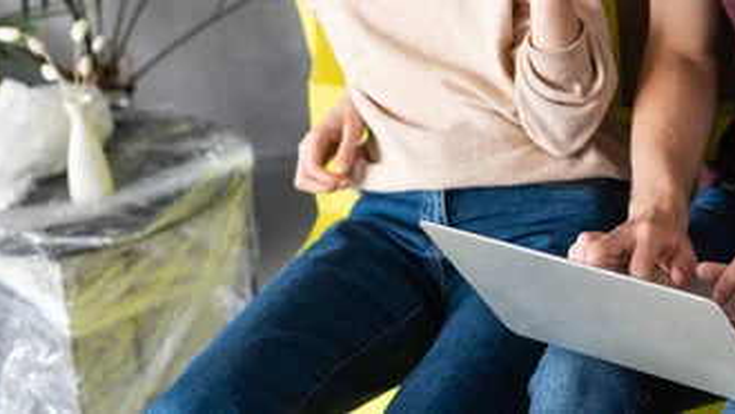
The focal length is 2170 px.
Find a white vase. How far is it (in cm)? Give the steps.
Position in the image: (85, 156)
Edges: (79, 96), (94, 201)
Size in pixels = sqrt((94 - 79)**2 + (201 - 96)**2) = 106 px
Actual size ~ 16.0 cm
Distance from the camera = focal length * actual size / size in pixels = 2170 * 16.0 / 106 = 327.5 cm
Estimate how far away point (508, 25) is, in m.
2.688
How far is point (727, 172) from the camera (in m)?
2.743
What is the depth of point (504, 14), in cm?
268.2
